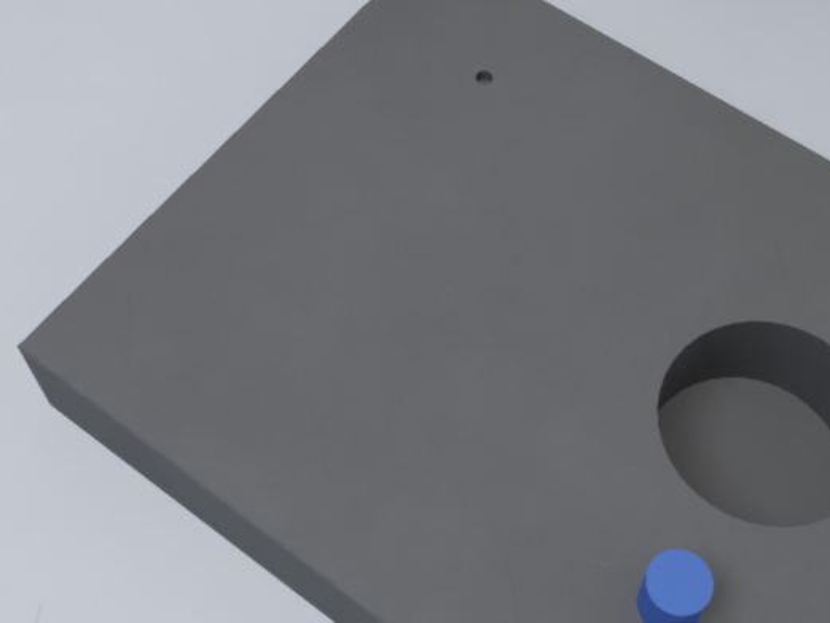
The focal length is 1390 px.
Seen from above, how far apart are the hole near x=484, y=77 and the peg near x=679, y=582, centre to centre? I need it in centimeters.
13.4

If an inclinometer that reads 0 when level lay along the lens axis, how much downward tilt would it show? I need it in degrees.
62

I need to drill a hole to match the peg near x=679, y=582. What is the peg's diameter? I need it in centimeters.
1.3

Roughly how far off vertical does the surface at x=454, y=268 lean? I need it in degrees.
90

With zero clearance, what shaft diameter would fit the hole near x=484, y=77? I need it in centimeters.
0.4

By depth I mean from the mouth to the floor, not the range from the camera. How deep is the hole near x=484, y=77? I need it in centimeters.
0.3

